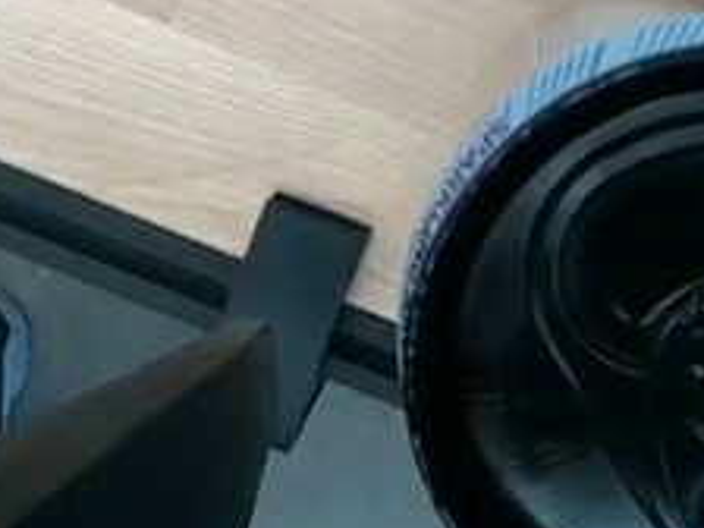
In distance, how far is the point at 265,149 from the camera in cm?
24.3

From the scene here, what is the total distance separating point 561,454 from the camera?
0.089 m

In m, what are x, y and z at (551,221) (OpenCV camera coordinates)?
(0.017, -0.004, 0.085)

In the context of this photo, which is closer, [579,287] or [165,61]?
[579,287]

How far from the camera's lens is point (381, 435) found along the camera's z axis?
1.146 m

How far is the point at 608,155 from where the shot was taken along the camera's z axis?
8.3cm

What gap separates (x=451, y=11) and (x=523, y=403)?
0.505 ft

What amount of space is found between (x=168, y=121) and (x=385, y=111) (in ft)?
0.166

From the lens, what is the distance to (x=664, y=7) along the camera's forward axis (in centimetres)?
21.7

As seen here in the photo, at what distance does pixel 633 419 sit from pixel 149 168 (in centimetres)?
18.1

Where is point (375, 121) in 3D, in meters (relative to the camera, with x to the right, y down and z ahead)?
(0.006, -0.033, 0.236)

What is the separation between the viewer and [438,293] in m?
0.088

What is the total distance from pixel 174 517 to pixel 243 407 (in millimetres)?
15

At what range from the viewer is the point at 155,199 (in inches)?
9.88

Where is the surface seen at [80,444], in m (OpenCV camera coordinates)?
(-0.019, 0.013, 0.080)

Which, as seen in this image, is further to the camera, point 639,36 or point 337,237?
point 337,237

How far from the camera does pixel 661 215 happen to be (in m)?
0.083

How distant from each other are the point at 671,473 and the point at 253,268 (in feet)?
0.542

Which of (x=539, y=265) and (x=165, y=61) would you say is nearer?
(x=539, y=265)

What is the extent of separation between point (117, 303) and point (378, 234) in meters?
0.067

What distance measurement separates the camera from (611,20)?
0.220 metres
